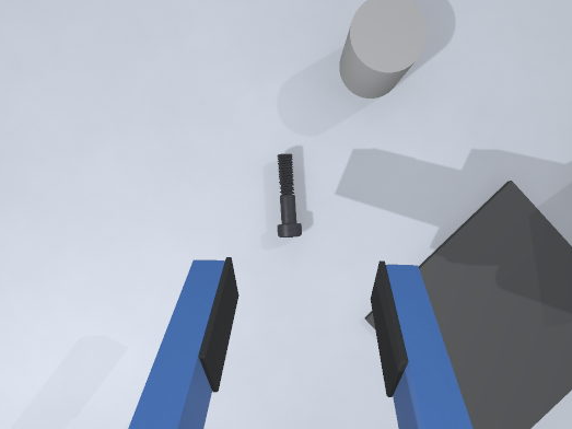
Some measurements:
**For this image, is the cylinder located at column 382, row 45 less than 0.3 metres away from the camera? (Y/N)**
Y

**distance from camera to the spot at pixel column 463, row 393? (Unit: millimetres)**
165 millimetres

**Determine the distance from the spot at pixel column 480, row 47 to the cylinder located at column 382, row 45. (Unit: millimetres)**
71 millimetres

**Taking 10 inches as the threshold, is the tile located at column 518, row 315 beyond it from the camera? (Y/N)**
N

